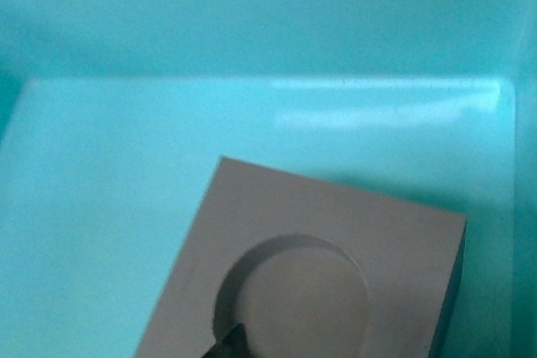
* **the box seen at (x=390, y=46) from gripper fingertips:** 196mm
